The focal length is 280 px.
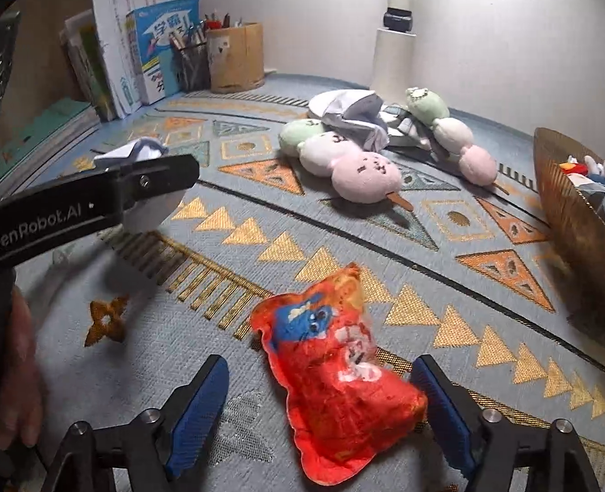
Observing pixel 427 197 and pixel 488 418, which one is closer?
pixel 488 418

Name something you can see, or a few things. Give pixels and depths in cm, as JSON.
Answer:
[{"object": "red snack packet", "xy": [337, 371], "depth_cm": 8.8}, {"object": "plush toys", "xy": [342, 159], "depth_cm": 18.0}]

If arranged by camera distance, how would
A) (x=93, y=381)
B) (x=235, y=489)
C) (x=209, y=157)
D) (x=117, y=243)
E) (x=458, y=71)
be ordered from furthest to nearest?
(x=458, y=71) → (x=209, y=157) → (x=117, y=243) → (x=93, y=381) → (x=235, y=489)

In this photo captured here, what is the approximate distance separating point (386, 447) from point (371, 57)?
1.441ft

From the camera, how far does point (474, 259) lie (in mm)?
157

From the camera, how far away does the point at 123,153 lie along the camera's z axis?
111 mm

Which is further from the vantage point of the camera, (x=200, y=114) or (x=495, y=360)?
(x=200, y=114)

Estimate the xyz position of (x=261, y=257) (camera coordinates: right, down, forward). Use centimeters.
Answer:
(-2.4, 0.7, 15.9)

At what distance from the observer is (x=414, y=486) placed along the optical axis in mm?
74

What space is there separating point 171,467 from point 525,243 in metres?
0.25

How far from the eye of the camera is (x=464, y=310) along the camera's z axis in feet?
0.43

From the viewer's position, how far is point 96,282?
0.15 m

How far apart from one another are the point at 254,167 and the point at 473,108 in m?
0.30

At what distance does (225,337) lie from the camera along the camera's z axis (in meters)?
0.13

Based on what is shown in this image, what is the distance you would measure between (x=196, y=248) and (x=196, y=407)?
0.11 metres

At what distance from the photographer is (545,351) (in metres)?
0.11

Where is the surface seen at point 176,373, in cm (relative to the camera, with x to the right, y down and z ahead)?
(-6.1, 5.9, 11.2)

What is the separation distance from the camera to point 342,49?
0.34m
